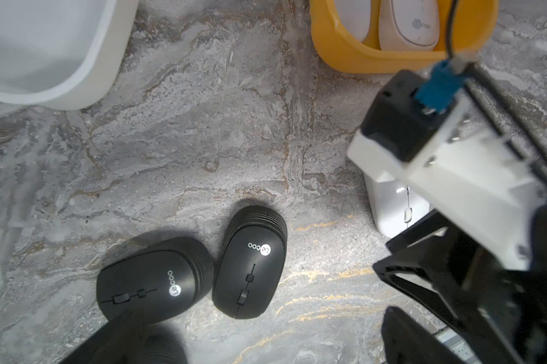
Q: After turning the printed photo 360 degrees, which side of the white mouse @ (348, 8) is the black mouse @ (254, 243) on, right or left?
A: left
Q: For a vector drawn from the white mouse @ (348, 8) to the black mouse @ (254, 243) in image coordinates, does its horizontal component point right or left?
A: left
